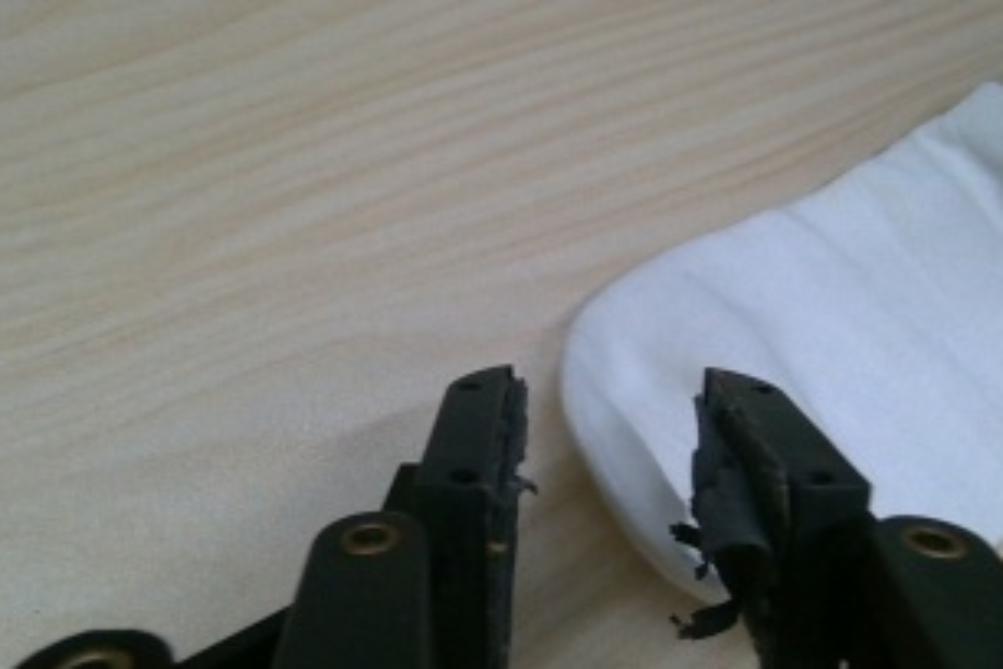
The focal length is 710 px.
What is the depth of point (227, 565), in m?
0.108
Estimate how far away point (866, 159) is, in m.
0.181
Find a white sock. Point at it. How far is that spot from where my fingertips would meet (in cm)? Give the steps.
Where the fingertips would meet: pixel (611, 441), depth ≈ 11.4 cm
White sock: pixel (952, 300), depth ≈ 16.4 cm
Ahead = object depth − fingertip depth = 16.4 − 11.4 = 5.0 cm
Right of the fingertips ≈ 8.3 cm
Down from the fingertips ≈ -2.9 cm
Straight-line distance = √(ahead² + right² + down²) = √(5.0² + 8.3² + (-2.9)²) = 10.1 cm
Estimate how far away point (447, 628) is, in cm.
6.7
